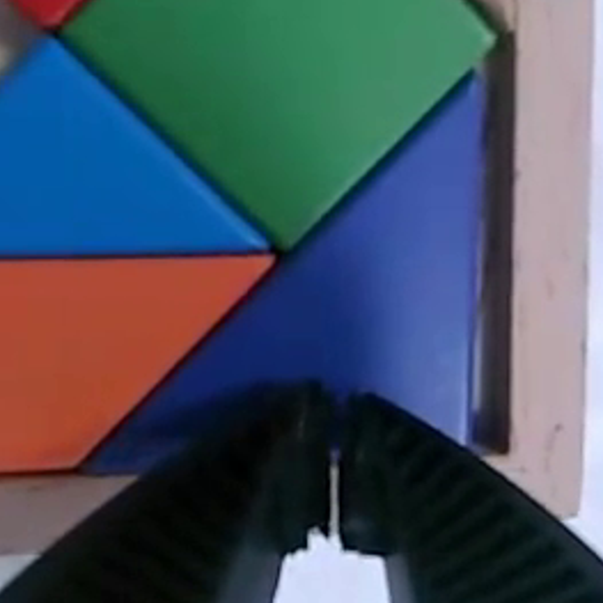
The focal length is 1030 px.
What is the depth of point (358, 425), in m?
0.119
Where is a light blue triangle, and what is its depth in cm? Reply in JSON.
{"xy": [53, 170], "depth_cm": 11.4}
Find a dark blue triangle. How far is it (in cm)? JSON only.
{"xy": [365, 308], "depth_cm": 12.2}
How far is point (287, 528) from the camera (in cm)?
11.5
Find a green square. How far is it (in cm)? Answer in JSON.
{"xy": [278, 30], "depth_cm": 11.3}
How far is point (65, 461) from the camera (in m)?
0.121
